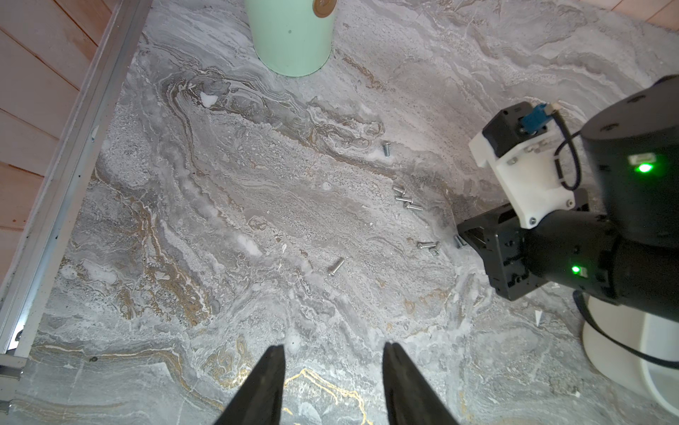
For this image, determine the depth of the spot at pixel (273, 22). (in mm) Roughly is fine.
247 mm
How far does the spot at pixel (69, 327) lie from the point of view of this shot in mm? Roughly is fine.
243 mm
How far does the spot at pixel (494, 342) lie from the point of view of this shot in mm? Roughly is fine.
285 mm
I'd like the distance from the camera to the spot at pixel (149, 211). (in mm) Roughly is fine.
269 mm
